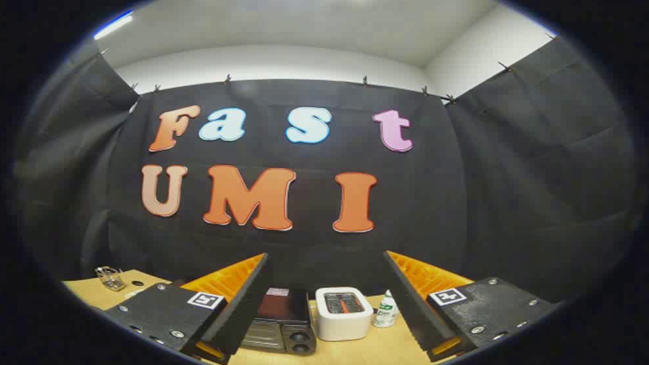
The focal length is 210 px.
Operator: What is the true 3D distance from the spot at pixel [364, 96] to the spot at pixel [160, 229]? A rough figure will do.
Robot: Straight-line distance, the spot at pixel [364, 96] to the spot at pixel [160, 229]: 48 in.
Operator: From the camera's point of view, is the spot at pixel [414, 295] or the spot at pixel [364, 96] farther away?
Robot: From the camera's viewpoint, the farther of the spot at pixel [364, 96] and the spot at pixel [414, 295] is the spot at pixel [364, 96].
Operator: Tell me the distance from the viewpoint to the spot at pixel [160, 229]. A rough figure will do.
Robot: In camera coordinates, the spot at pixel [160, 229] has a depth of 30 in.
